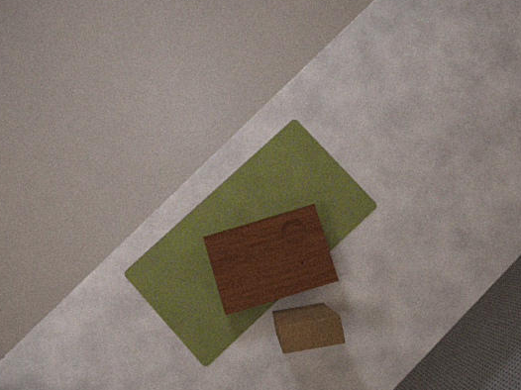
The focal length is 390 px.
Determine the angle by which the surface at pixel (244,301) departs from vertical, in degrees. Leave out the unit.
90
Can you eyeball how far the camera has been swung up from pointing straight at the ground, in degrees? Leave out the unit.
7
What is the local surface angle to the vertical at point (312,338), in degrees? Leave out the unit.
90
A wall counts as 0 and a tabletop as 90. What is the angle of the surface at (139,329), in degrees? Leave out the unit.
90
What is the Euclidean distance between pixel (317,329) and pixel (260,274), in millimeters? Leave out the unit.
145
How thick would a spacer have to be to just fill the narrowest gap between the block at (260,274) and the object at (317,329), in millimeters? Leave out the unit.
25
